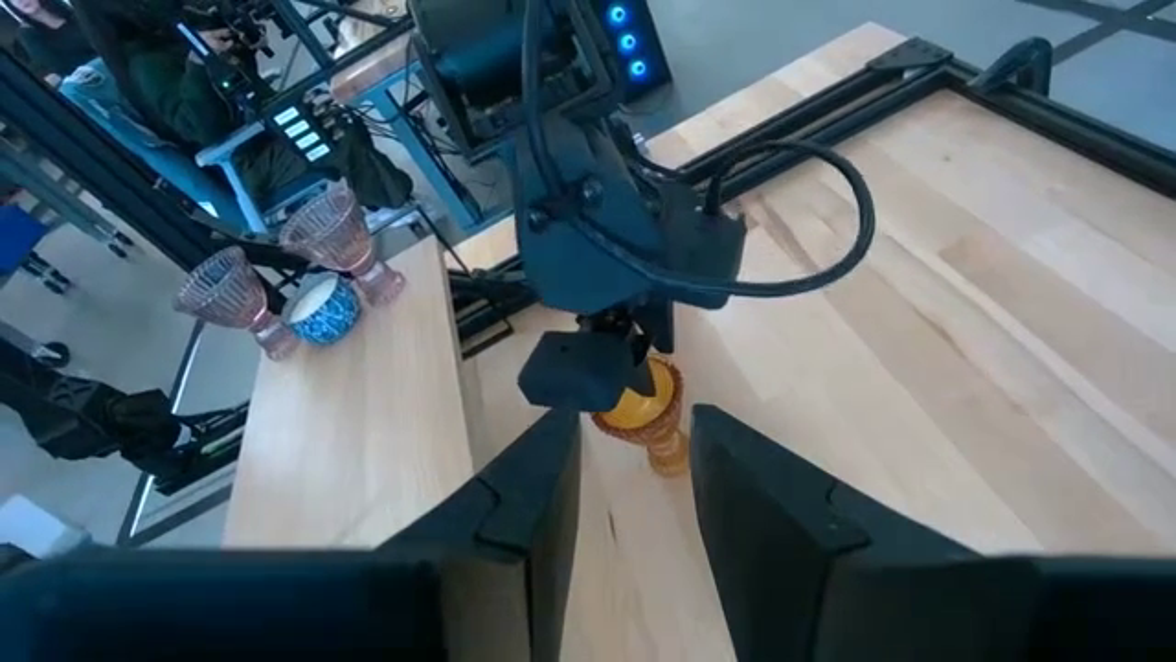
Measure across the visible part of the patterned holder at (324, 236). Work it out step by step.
Physical span ≈ 9.8 cm
Opposite edges: (307, 206), (379, 304)
Span in the image = √((379 - 307)² + (304 - 206)²) = 122 px
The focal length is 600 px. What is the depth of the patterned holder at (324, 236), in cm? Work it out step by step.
Depth = focal length · physical span / span in the image = 600 · 9.8 / 122 = 48.2 cm
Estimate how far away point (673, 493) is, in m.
0.46
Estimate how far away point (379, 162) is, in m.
2.17
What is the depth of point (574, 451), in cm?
8.7
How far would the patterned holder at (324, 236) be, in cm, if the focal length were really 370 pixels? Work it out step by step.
Depth = focal length · physical span / span in the image = 370 · 9.8 / 122 = 29.7 cm
